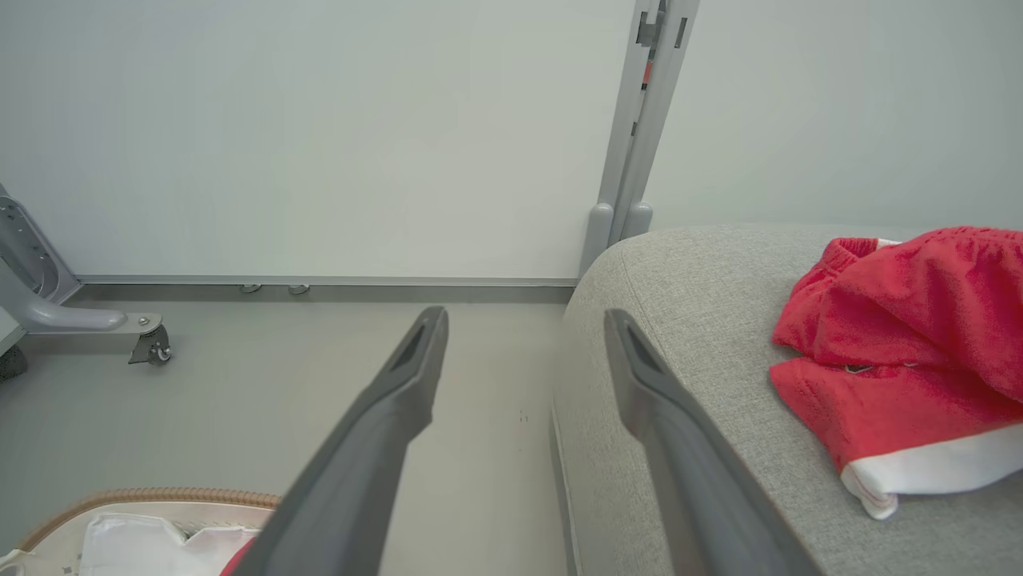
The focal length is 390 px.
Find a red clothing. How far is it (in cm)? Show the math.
Position in the image: (910, 343)
Opposite edges: (896, 242), (896, 510)
Apparent span = 510 - 242 = 268 px
Real span: about 12.8 cm
Distance from the camera = focal length * real span / apparent span = 390 * 12.8 / 268 = 18.6 cm
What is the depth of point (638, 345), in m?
0.096
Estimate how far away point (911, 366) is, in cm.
18.4
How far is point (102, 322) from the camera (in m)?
0.598
